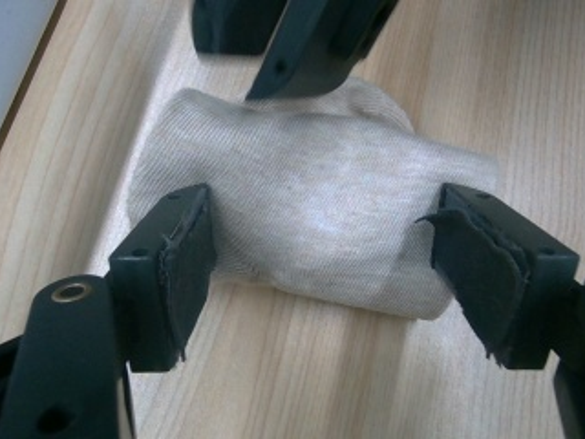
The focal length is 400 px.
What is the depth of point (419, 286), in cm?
9.9
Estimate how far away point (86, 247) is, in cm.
12.7
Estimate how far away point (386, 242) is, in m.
0.10
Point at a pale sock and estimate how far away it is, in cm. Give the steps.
Location: (311, 224)
Edges: (144, 146), (432, 211)
Span in pixels = √((432 − 144)² + (211 − 146)²) = 295 px
True span ≈ 6.6 cm
Distance = focal length × true span / span in pixels = 400 × 6.6 / 295 = 8.9 cm
